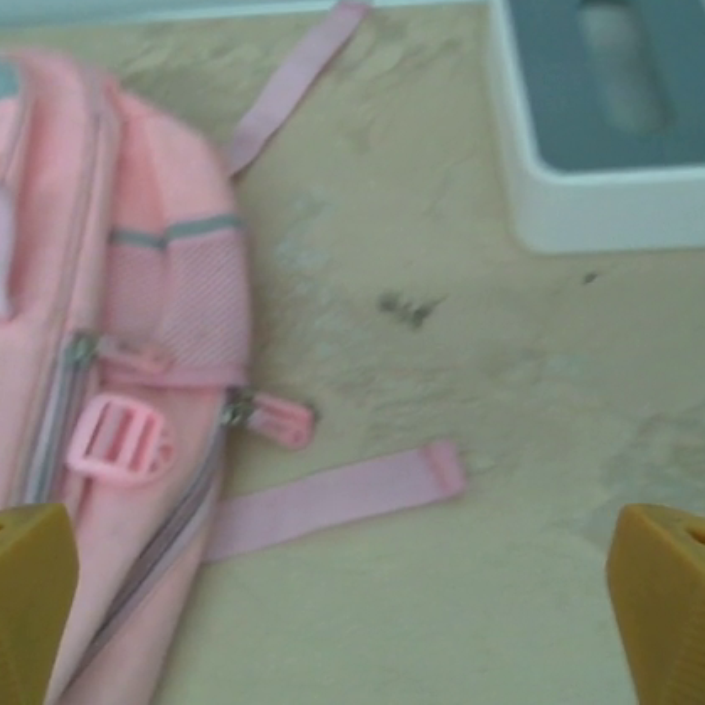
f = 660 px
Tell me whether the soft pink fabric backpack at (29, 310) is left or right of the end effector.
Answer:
Hmm, left.
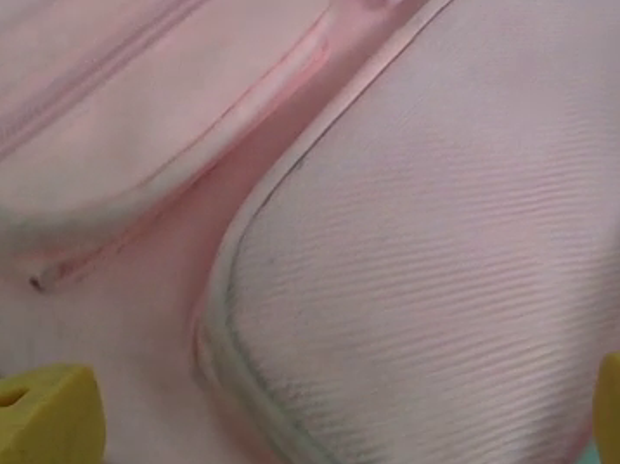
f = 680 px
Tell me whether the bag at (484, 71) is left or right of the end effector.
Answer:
Hmm, right.
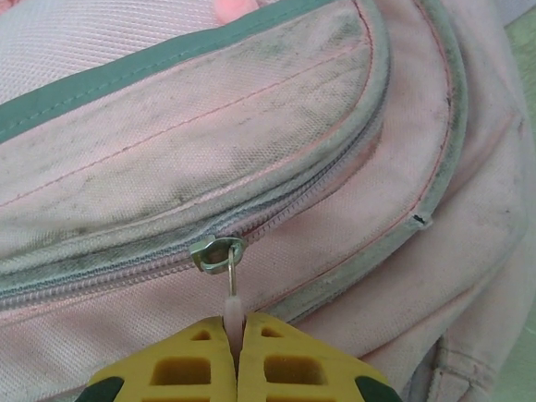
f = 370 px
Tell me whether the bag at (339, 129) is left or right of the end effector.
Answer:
Hmm, right.
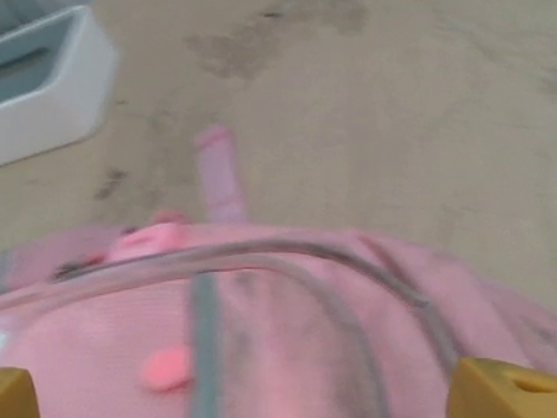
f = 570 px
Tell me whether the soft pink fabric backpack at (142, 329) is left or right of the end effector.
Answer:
Hmm, left.
